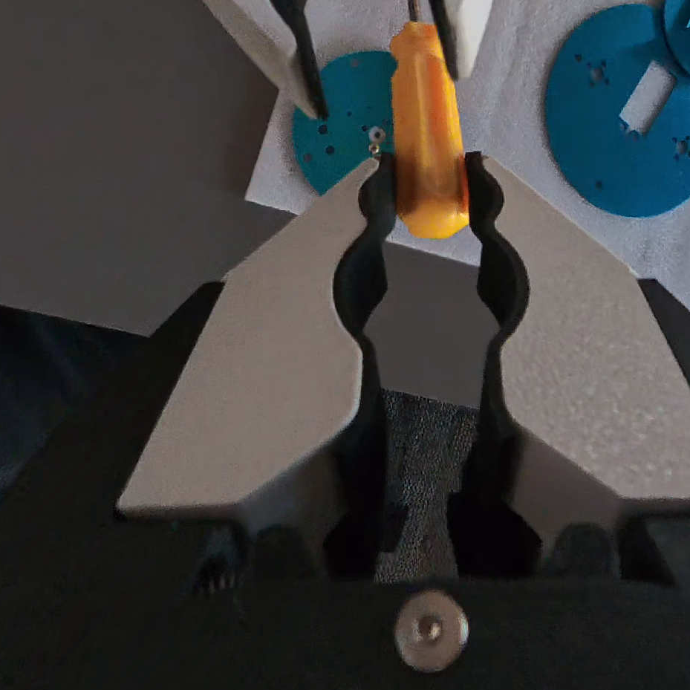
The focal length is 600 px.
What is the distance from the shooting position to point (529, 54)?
0.281 meters

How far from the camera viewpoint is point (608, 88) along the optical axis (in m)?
0.290

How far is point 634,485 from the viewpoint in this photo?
0.216 feet

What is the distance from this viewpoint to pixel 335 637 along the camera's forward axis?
0.187 ft

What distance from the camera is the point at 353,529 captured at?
0.379 meters

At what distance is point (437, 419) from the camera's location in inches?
45.00

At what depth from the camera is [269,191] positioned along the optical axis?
0.920 feet

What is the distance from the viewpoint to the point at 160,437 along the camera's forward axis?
0.079 metres
